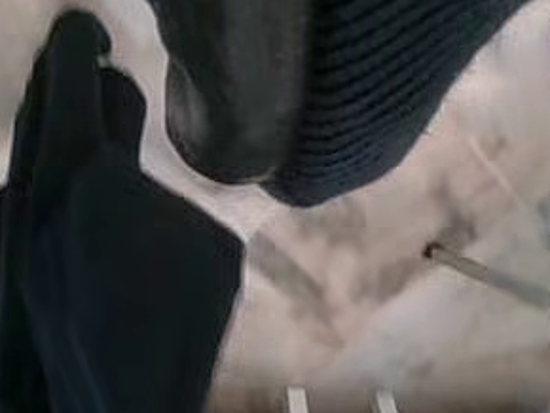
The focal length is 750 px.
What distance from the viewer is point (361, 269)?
49.54 inches

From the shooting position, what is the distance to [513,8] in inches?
2.84

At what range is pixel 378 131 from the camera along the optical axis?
3.05 inches

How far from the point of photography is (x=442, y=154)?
1.09 m

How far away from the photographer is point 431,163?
3.619 ft

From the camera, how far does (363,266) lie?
49.25 inches

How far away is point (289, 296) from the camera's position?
50.80 inches

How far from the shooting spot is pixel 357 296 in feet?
4.29
